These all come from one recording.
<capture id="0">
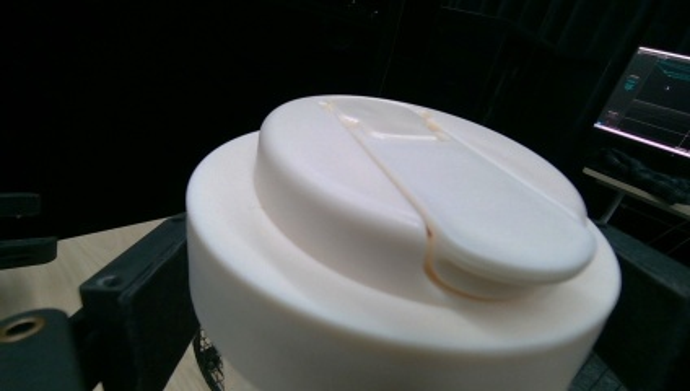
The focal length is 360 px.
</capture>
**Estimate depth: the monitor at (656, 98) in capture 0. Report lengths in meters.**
Close to 1.45 m.

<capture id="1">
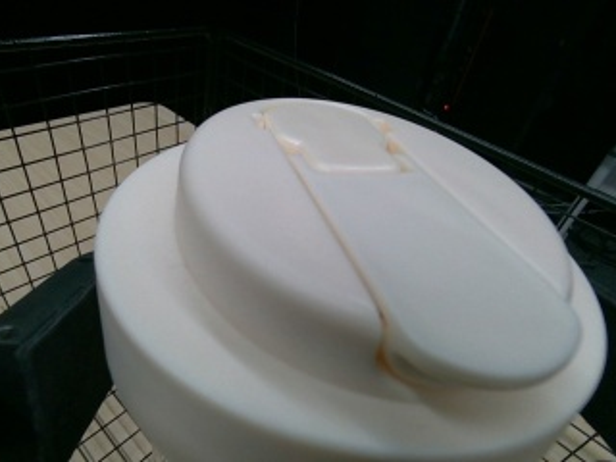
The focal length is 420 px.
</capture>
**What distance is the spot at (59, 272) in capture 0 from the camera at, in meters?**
Roughly 0.43 m.

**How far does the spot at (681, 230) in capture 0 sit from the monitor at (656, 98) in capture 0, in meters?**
About 0.65 m, straight-line.

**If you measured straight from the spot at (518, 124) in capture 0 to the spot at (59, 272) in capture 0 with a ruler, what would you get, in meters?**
1.77 m

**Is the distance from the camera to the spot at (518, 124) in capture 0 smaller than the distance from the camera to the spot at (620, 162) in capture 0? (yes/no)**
No

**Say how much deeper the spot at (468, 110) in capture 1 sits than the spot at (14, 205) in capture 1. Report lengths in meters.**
Close to 1.32 m.

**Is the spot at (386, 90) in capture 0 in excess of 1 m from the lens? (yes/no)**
Yes

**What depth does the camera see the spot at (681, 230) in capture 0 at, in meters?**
1.63 m from the camera.

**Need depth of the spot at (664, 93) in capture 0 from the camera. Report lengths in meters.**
The depth is 1.43 m.

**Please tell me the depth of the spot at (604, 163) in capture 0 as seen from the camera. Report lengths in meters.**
I'd estimate 1.28 m.

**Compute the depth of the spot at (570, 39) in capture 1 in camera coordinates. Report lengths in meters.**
The camera is 1.20 m from the spot at (570, 39) in capture 1.

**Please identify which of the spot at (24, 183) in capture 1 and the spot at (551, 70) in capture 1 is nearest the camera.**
The spot at (24, 183) in capture 1 is closer to the camera.

